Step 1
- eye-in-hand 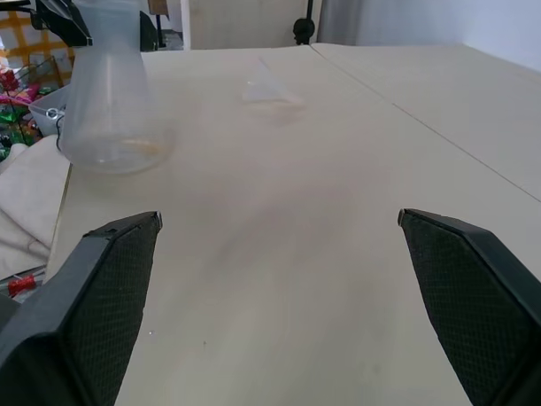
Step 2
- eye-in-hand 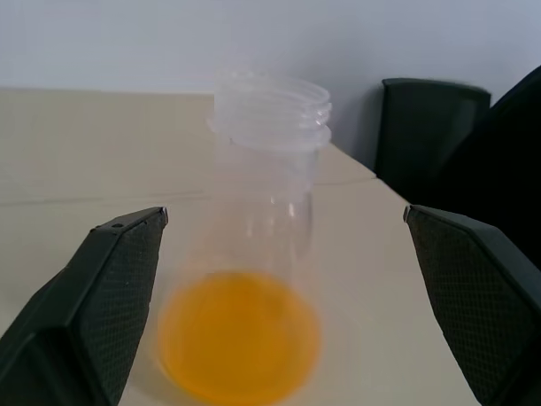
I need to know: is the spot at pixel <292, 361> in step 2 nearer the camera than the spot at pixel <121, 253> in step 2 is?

Nope.

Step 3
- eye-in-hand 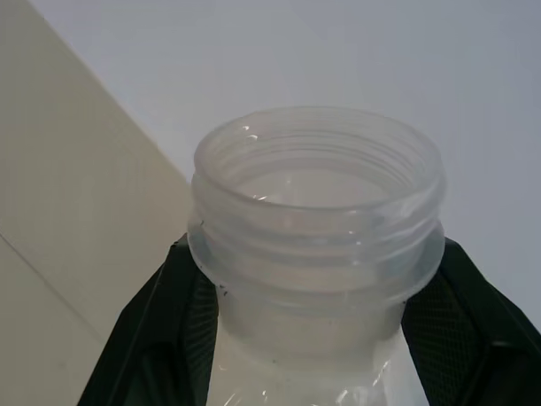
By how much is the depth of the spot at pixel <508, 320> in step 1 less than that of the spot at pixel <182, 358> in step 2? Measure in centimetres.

14.7cm.

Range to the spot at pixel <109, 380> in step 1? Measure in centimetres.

6.8cm.

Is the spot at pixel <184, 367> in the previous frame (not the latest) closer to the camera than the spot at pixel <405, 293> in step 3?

Nope.

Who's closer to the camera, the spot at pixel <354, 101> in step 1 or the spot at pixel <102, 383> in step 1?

The spot at pixel <102, 383> in step 1.

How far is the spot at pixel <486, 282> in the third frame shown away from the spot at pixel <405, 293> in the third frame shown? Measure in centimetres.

1.5cm.

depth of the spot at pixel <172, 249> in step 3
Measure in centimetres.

6.9cm.

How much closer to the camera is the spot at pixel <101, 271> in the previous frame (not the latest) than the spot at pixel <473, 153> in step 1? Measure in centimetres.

30.9cm.

